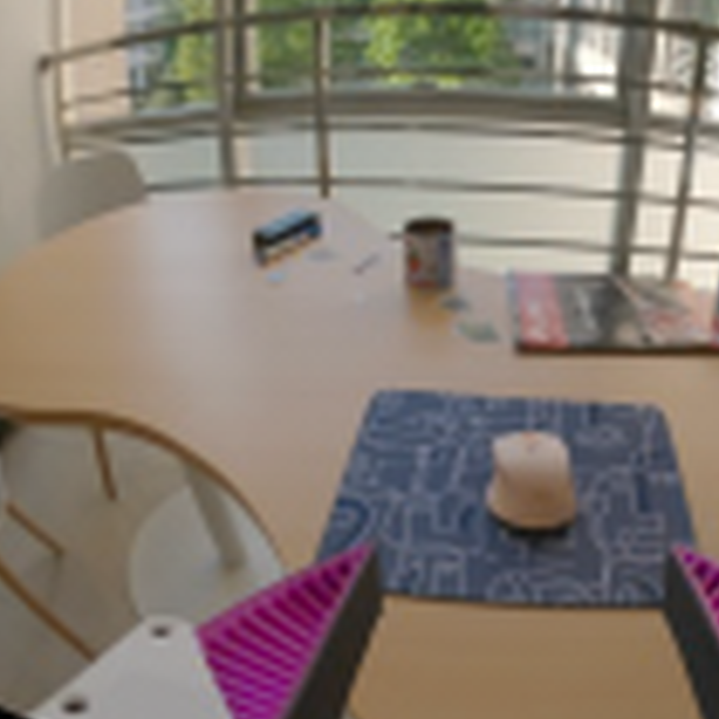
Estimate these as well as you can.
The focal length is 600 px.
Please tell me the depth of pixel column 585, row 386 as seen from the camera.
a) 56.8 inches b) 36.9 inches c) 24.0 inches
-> c)
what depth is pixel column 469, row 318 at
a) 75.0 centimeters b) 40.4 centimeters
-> a)
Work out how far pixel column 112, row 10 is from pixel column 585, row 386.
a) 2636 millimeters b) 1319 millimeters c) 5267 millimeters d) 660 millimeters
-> a)
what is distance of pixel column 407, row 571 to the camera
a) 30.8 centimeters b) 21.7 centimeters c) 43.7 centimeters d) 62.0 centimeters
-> c)
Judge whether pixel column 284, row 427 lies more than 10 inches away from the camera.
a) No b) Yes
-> b)
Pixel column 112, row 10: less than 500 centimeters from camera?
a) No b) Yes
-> b)
